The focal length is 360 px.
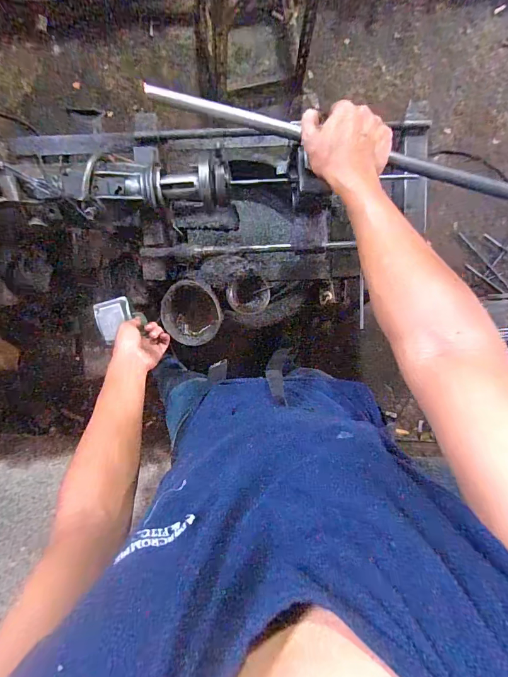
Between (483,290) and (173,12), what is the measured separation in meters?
1.501

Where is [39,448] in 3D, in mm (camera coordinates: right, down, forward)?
(-760, 389, 1281)

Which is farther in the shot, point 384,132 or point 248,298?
point 248,298

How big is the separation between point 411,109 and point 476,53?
1.095m

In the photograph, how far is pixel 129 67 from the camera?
1386mm

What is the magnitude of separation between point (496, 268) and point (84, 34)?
68.91 inches

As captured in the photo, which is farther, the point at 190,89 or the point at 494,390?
the point at 190,89

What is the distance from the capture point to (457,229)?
1.384 metres

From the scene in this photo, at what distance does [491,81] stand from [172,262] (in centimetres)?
148.2

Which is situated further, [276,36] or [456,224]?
[456,224]

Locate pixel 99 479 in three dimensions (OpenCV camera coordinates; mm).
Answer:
(-176, 160, 411)

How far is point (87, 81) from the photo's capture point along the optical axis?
135.6 centimetres

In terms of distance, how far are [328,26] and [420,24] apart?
0.339 m

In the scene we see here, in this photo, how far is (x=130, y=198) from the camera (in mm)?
597

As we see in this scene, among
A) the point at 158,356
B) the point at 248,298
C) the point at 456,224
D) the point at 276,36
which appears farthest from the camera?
the point at 456,224

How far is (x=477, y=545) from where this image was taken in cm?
21.7

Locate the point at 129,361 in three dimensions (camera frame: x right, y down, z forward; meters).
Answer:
(-0.185, 0.034, 0.538)

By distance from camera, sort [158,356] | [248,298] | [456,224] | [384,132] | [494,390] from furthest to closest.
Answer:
[456,224] > [248,298] > [158,356] > [384,132] > [494,390]

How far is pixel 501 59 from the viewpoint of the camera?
133.0 centimetres

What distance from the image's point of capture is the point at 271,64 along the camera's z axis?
131.2 centimetres

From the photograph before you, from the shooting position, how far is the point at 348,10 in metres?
1.298

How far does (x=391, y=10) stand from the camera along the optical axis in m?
1.295

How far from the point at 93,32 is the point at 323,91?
872 millimetres
